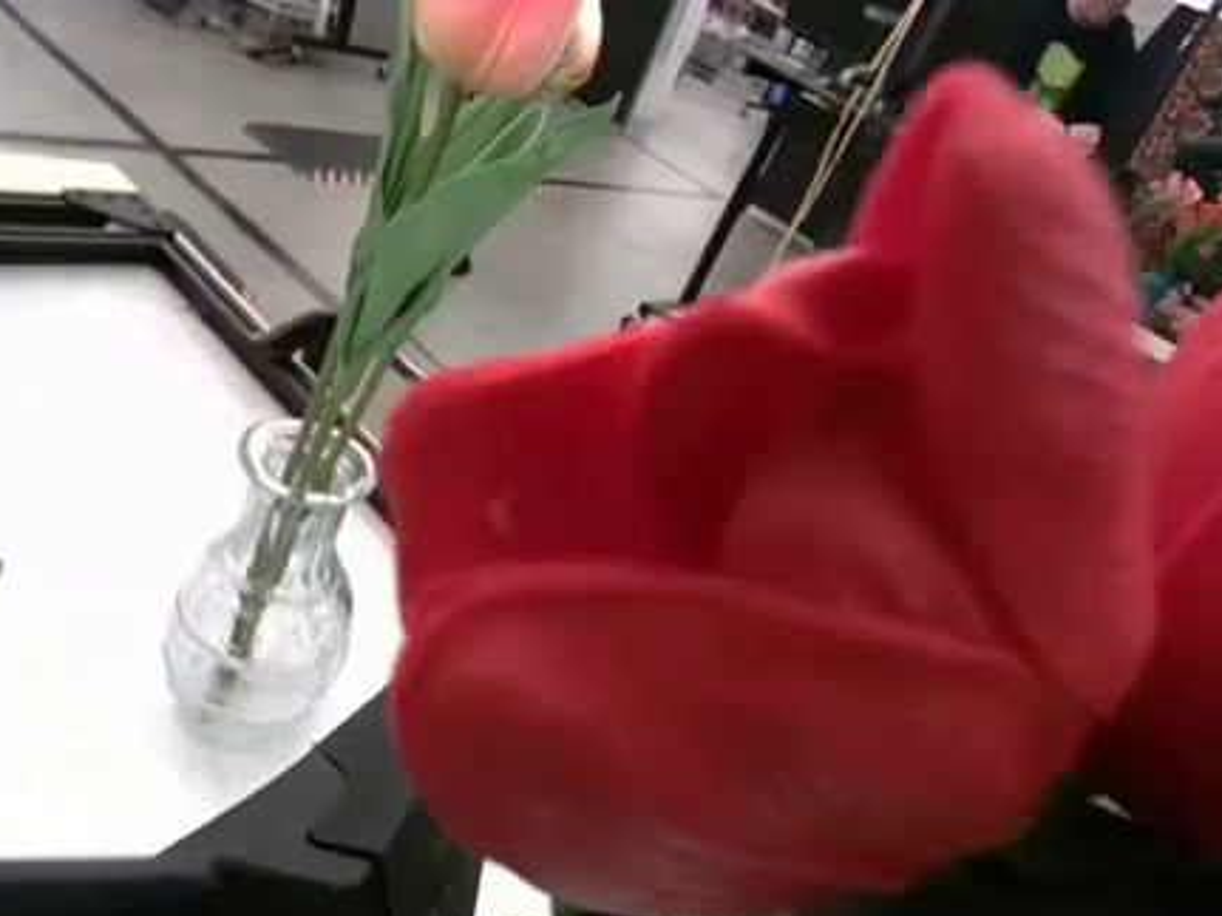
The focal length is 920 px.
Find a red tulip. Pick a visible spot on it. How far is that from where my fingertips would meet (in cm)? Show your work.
Where the fingertips would meet: at (620, 673), depth ≈ 10.9 cm
Red tulip: at (775, 514), depth ≈ 5.3 cm
Forward = object depth − fingertip depth = 5.3 − 10.9 = -5.6 cm
Right of the fingertips ≈ 0.3 cm
Down from the fingertips ≈ -1.9 cm
Total distance = √(forward² + right² + down²) = √((-5.6)² + 0.3² + (-1.9)²) = 5.9 cm
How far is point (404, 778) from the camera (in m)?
0.067
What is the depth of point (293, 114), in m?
3.731
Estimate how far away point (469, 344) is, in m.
2.819
